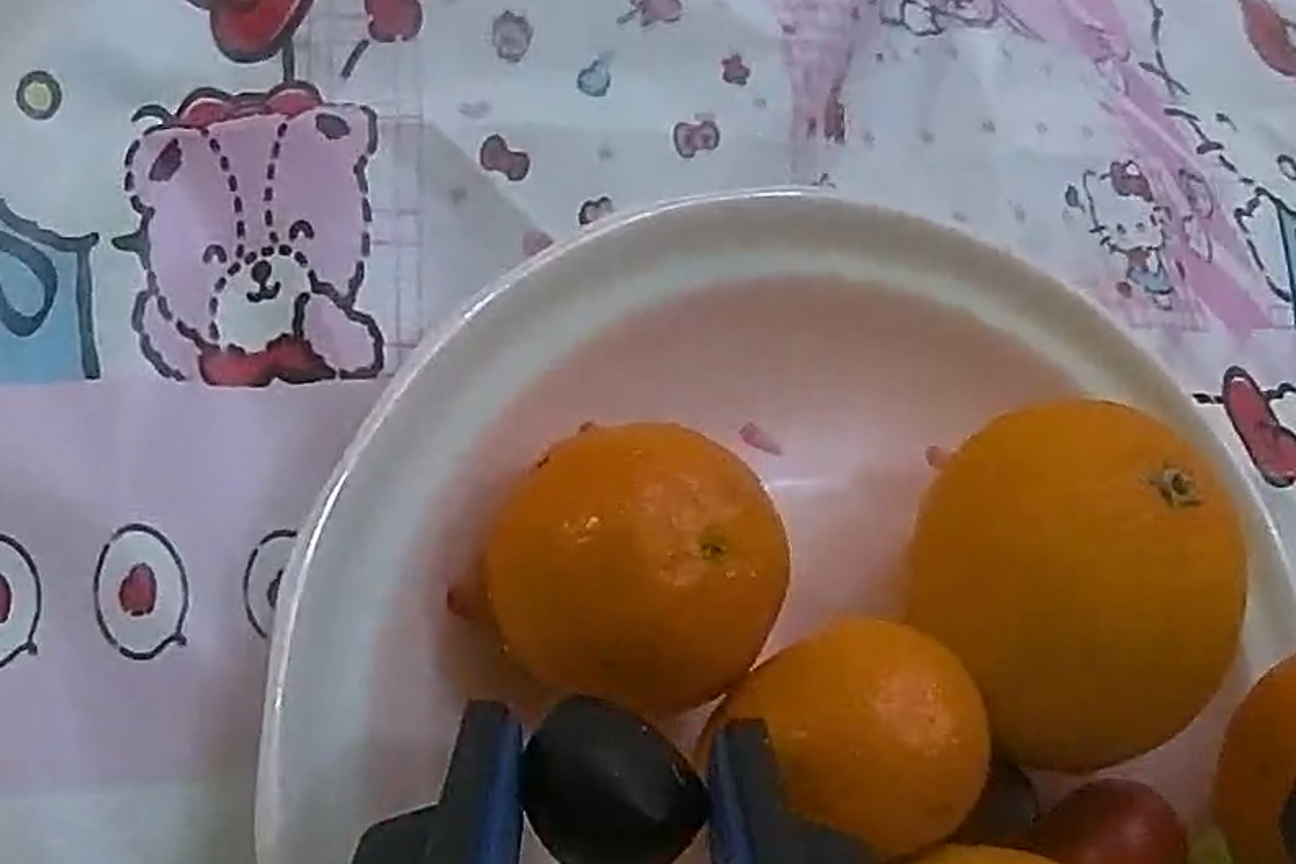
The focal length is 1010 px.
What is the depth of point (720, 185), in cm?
17.5
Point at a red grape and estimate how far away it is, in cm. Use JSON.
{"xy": [1111, 833], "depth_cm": 15.0}
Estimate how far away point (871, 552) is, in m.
0.177
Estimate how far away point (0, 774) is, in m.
0.117
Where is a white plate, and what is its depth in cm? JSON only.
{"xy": [375, 490], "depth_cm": 13.7}
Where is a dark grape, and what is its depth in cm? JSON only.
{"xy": [612, 792], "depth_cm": 11.0}
